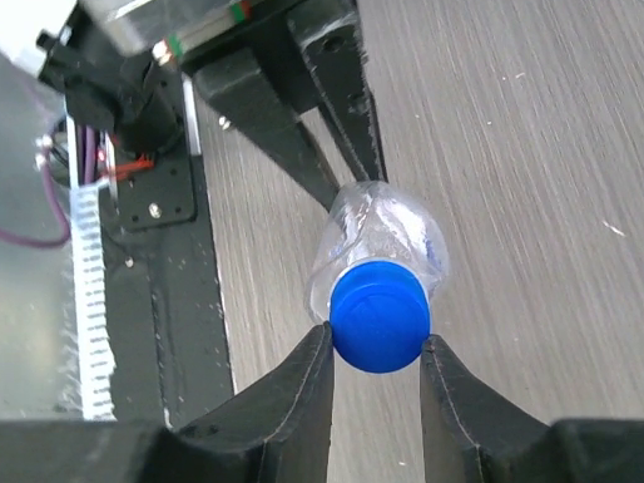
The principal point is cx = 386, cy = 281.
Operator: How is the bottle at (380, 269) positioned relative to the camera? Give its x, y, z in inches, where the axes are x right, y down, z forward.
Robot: (-0.1, -0.1, 5.7)
